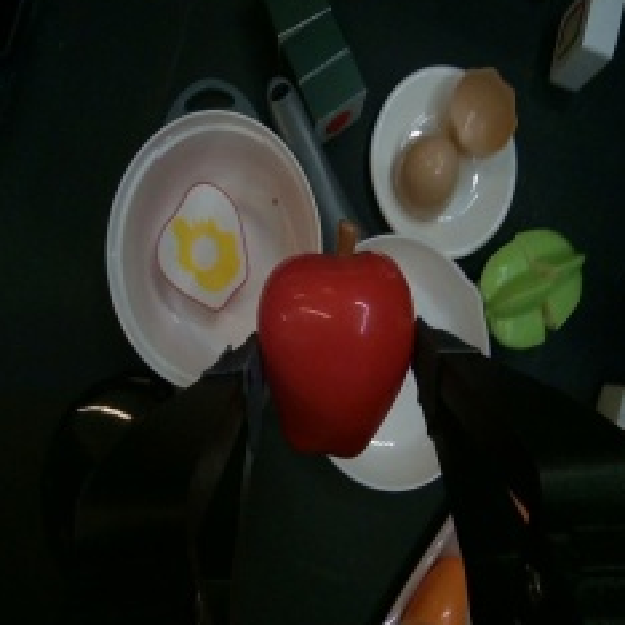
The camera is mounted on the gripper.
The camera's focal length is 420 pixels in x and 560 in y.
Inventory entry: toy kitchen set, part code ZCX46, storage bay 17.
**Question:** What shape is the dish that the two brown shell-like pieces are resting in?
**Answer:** It is oval.

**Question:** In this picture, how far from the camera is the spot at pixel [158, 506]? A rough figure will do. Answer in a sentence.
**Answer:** The camera sees the spot at pixel [158, 506] at a depth of 7cm.

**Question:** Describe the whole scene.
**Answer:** A gripper with dark jaws is holding a shiny red toy fruit above a dark surface. Below and around it are pale dishes, a pan, other toy food, a bright green object and some blocks. The lighting is dim.

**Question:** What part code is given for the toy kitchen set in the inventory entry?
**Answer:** ZCX46

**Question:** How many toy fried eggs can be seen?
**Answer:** There is one toy fried egg.

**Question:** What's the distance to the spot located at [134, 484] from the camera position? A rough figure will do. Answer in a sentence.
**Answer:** The spot located at [134, 484] sits 7cm from the camera.

